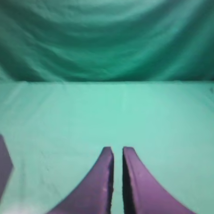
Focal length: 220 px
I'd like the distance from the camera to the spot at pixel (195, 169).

The camera is 0.394 meters from the spot at pixel (195, 169).

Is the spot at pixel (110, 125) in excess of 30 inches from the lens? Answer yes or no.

no

